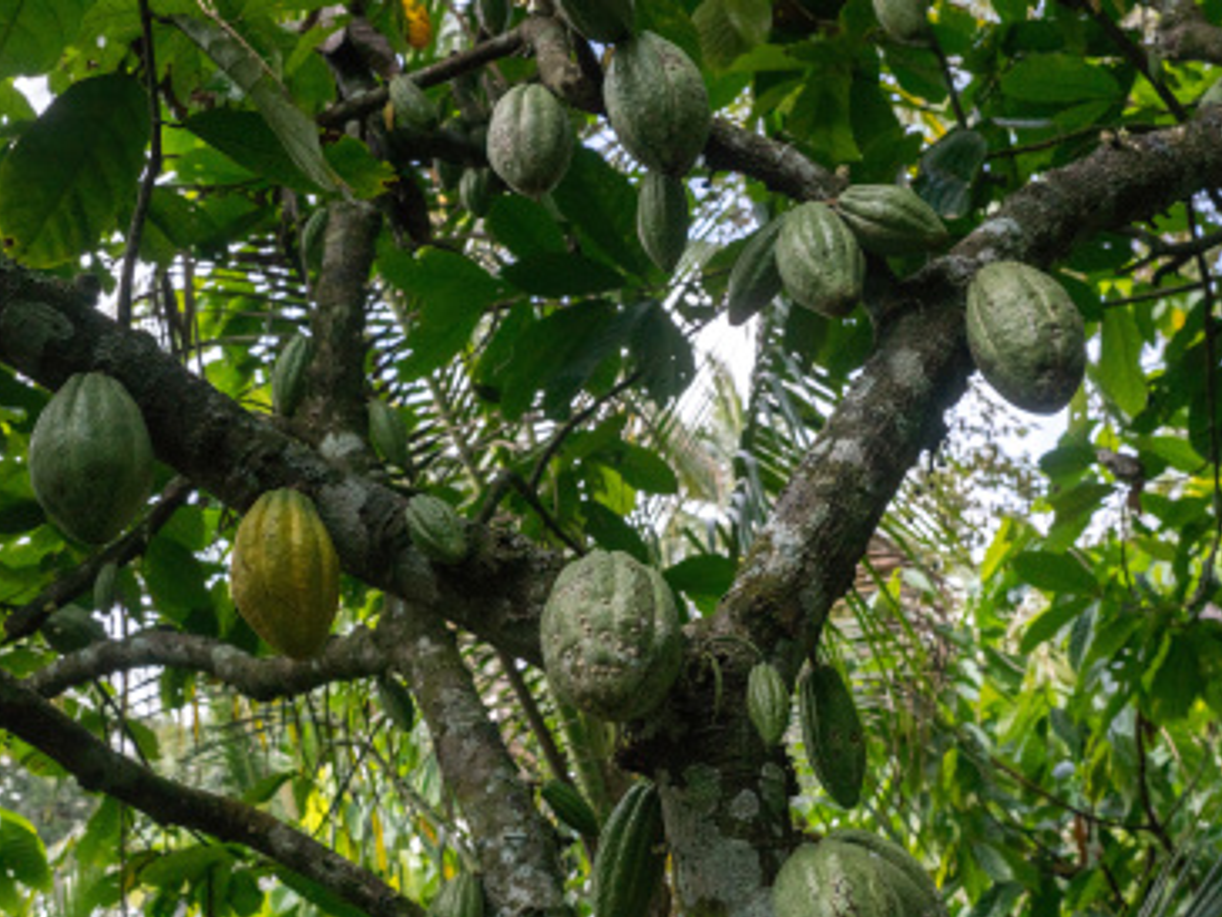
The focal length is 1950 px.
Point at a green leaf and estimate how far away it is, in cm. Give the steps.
Position in the image: (72, 172)
Endpoints: (18, 256), (129, 78)
Span in the image = sqrt((129 - 18)**2 + (256 - 78)**2) = 210 px
Real span ~ 18.2 cm
Distance = focal length * real span / span in the image = 1950 * 18.2 / 210 = 169.0 cm
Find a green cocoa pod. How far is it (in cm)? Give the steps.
Position in the image: (92, 458)
Endpoints: (92, 374), (92, 542)
Span in the image = 542 - 374 = 168 px
Real span ~ 13.1 cm
Distance = focal length * real span / span in the image = 1950 * 13.1 / 168 = 152.1 cm
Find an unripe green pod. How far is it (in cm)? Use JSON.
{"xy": [626, 864], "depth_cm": 154.0}
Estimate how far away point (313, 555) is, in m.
1.576
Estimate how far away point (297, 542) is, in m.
1.570
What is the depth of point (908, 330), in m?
1.699
